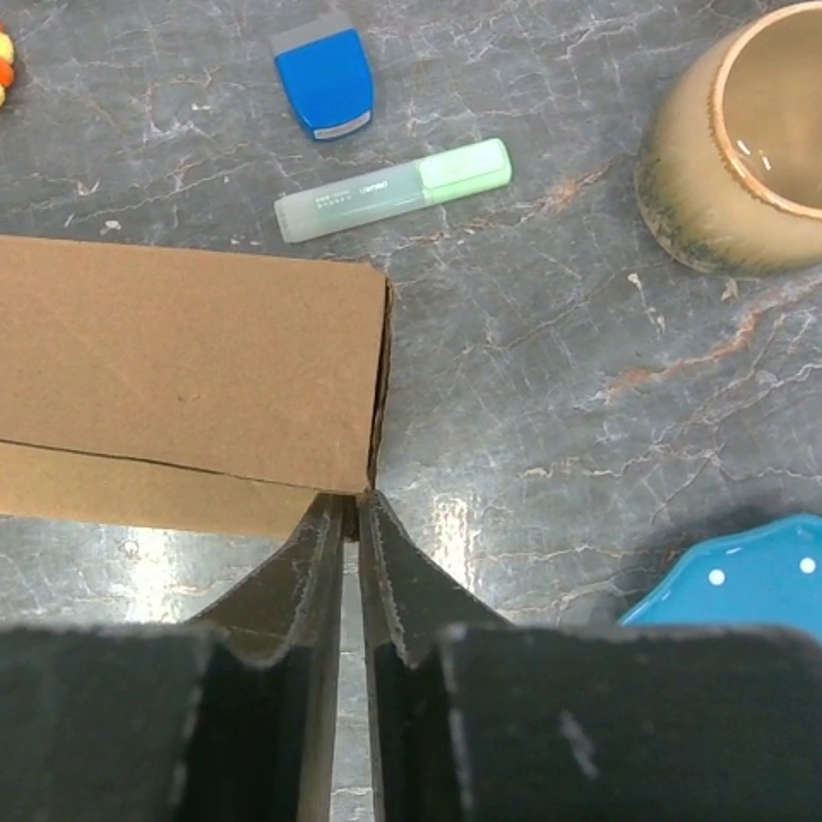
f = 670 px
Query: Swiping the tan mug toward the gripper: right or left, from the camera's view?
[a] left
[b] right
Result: [a] left
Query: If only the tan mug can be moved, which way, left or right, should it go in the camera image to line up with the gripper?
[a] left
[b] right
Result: [a] left
